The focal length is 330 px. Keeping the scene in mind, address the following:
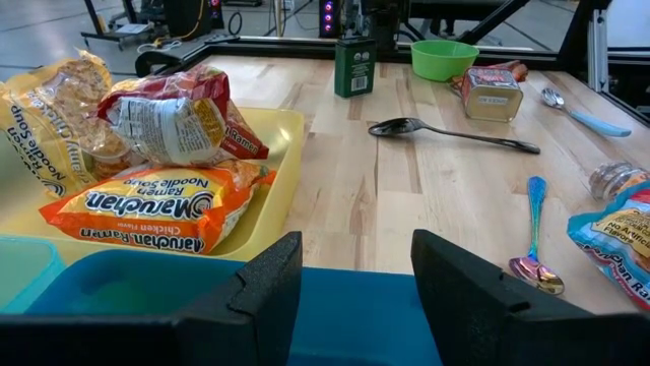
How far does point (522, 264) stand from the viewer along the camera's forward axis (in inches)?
9.58

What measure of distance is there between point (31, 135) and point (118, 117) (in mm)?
105

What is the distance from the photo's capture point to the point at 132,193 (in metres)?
0.243

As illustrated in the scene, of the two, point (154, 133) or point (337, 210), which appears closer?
point (154, 133)

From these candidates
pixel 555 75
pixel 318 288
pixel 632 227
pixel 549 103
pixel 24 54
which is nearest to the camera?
pixel 318 288

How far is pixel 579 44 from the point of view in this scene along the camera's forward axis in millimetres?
623

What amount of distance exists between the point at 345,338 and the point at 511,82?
420 millimetres

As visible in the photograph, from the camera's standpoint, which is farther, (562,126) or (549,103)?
(549,103)

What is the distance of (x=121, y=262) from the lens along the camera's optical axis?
0.560 feet

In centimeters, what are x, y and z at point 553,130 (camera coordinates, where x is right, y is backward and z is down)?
(30.3, -43.8, -7.5)

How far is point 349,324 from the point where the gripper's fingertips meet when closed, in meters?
0.090

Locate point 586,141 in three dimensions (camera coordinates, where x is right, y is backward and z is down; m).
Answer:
(0.329, -0.414, -0.057)

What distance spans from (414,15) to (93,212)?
1190mm

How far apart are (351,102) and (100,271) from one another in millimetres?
419

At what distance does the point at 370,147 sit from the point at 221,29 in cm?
538.8

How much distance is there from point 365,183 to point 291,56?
19.31 inches

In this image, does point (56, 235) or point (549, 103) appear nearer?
point (56, 235)

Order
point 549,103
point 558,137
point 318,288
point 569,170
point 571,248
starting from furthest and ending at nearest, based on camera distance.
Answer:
point 549,103, point 558,137, point 569,170, point 571,248, point 318,288

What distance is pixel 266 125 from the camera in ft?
1.076

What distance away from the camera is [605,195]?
11.81 inches

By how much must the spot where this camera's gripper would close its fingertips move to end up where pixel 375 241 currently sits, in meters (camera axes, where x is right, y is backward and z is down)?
(0.029, -0.162, 0.026)

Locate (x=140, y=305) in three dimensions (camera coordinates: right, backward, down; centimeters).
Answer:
(-10.6, -18.4, 6.7)

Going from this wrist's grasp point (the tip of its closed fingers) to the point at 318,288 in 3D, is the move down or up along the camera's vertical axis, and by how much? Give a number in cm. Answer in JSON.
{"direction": "down", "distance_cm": 3.3}

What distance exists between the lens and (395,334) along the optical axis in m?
0.179

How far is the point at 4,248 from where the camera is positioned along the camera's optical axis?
6.85 inches

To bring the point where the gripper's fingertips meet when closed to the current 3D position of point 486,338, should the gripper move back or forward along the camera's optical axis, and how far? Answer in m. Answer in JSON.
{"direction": "back", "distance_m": 0.044}

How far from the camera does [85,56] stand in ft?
0.973
